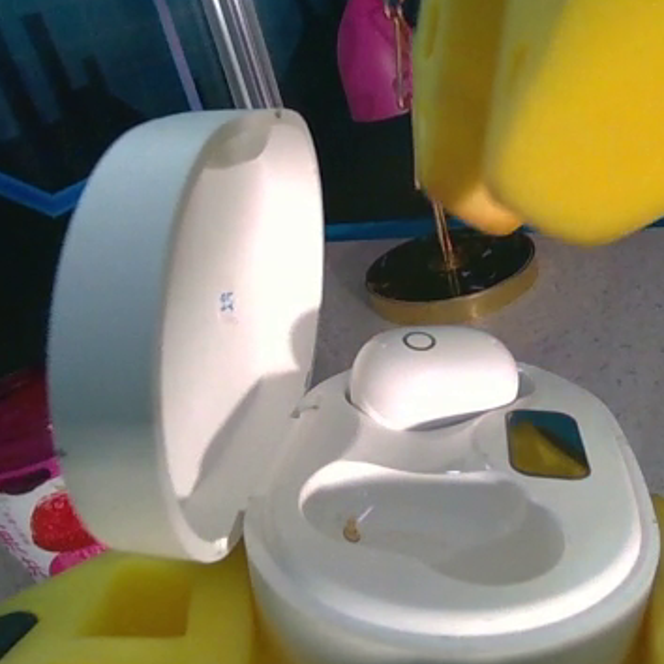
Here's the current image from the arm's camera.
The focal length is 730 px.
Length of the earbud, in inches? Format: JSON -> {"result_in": 0.8}
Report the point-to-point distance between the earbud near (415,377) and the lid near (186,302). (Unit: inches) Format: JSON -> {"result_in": 1.1}
